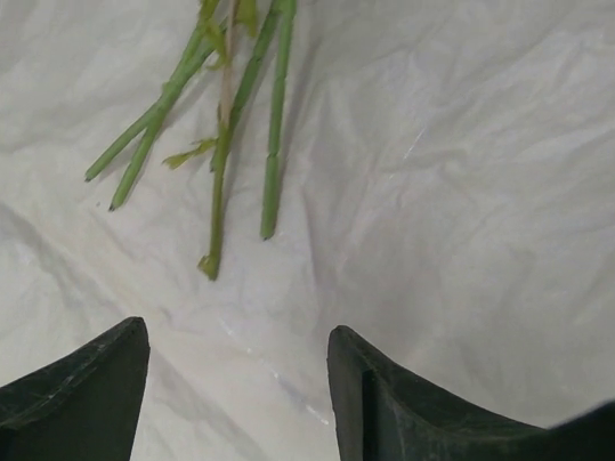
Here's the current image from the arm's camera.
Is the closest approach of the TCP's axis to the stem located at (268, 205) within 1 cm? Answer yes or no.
No.

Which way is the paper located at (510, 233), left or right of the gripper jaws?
right

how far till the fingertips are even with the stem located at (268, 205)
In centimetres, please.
8.2

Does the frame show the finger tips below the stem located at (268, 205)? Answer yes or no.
Yes.

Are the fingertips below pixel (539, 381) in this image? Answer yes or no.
No.

